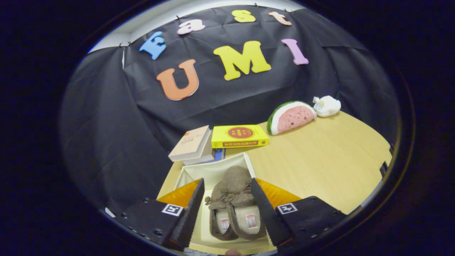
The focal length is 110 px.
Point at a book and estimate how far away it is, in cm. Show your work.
Pixel: (233, 136)
Edges: (212, 137), (266, 135)
Apparent size = √((266 − 212)² + (137 − 135)²) = 54 px
Physical size ≈ 26.5 cm
Distance from the camera = focal length × physical size / apparent size = 110 × 26.5 / 54 = 54.0 cm
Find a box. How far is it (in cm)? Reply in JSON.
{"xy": [210, 167], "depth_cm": 29.0}
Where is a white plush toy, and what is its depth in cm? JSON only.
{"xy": [326, 103], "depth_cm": 50.9}
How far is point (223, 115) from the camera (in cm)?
84.4
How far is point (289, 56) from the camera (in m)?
0.63
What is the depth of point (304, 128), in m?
0.55
